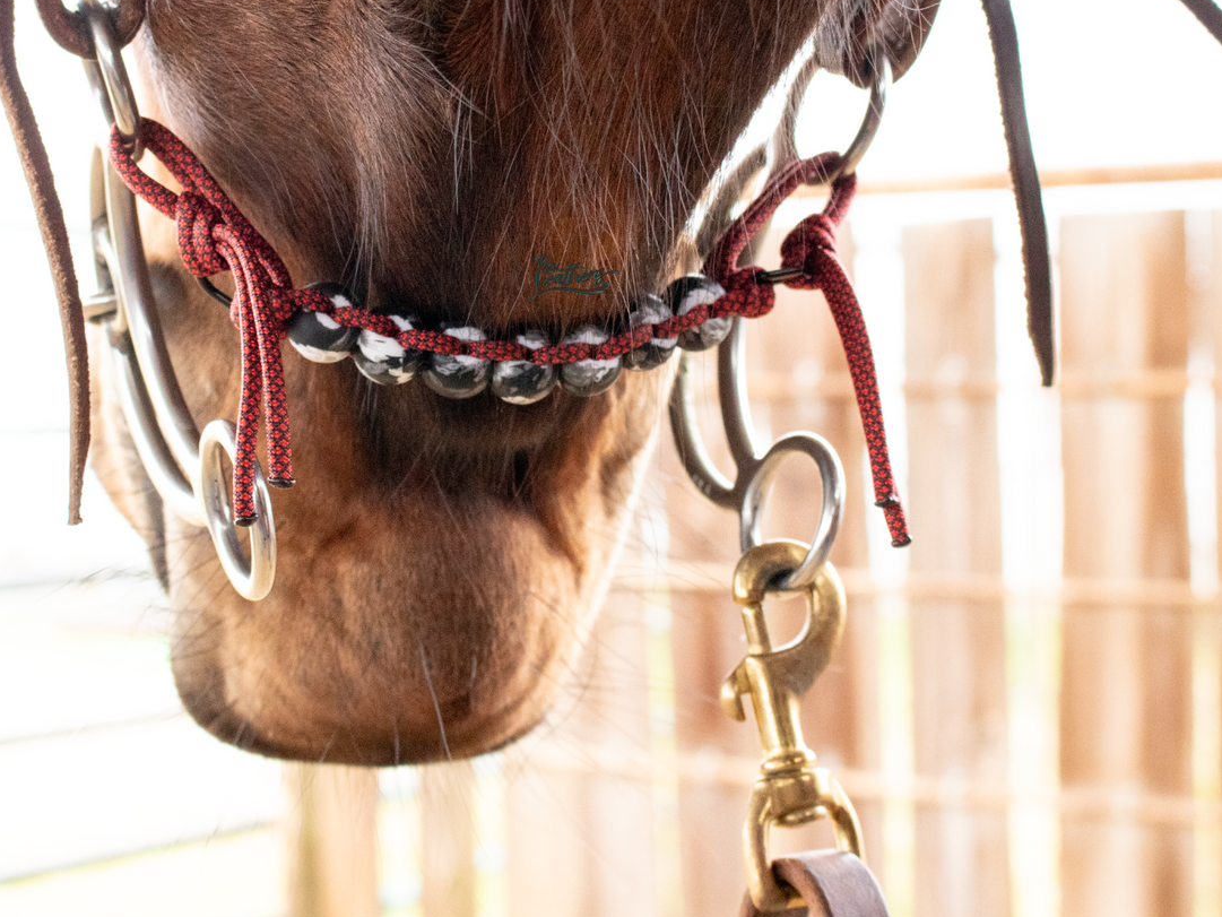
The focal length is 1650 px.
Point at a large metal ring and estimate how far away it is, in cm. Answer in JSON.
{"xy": [222, 515], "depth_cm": 43.1}
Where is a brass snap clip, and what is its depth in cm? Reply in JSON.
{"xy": [782, 712], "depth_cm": 46.5}
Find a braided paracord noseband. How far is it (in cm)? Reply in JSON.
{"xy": [279, 301], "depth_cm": 41.8}
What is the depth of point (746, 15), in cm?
39.2
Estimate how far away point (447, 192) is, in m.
0.41
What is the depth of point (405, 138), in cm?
39.8
